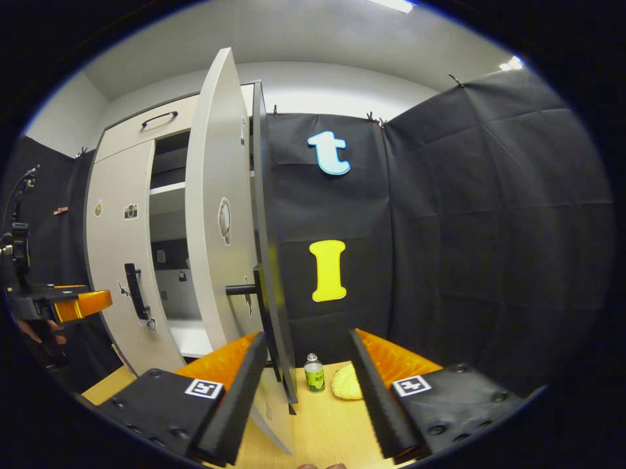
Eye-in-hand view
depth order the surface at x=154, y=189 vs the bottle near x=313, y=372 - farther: The bottle near x=313, y=372.
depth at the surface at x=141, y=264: 321 mm.
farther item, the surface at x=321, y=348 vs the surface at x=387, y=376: The surface at x=321, y=348.
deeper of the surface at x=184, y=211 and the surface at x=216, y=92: The surface at x=184, y=211.
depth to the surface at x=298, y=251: 838 mm.
